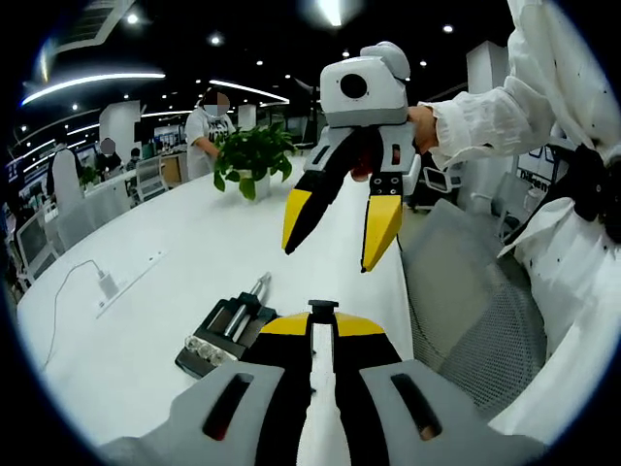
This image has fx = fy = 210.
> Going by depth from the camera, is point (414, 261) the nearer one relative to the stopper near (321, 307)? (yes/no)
No.
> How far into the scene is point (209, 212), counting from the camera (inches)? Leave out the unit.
27.2
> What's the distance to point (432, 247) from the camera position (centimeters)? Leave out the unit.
35.7
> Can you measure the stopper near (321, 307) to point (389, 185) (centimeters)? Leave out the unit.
9.4
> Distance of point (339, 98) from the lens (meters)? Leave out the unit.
0.152
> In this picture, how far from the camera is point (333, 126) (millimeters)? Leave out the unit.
187
